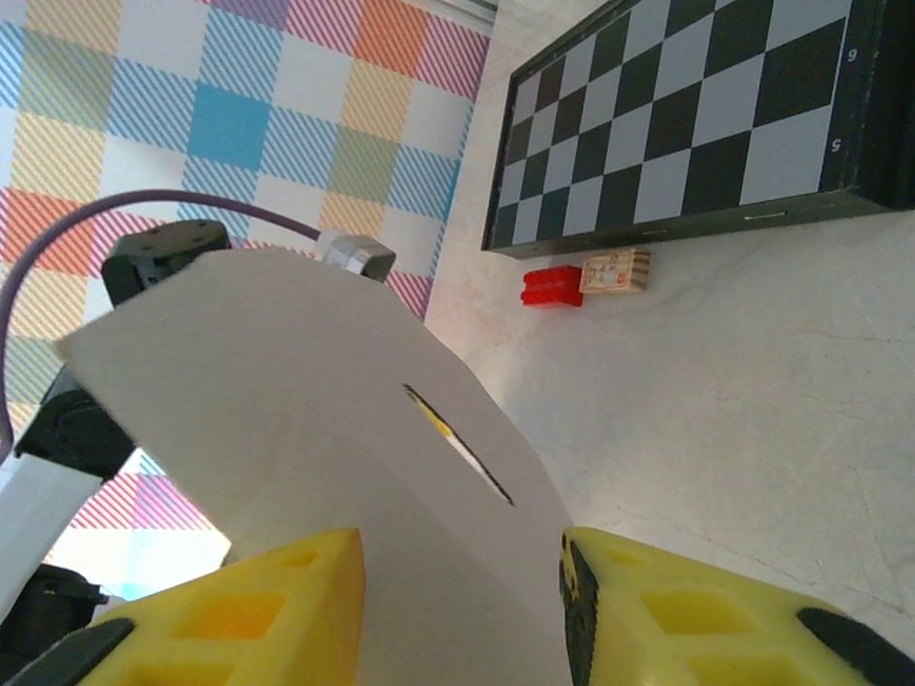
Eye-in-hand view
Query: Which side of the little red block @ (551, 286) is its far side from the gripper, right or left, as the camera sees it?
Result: right
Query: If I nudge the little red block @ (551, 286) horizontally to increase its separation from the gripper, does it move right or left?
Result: right
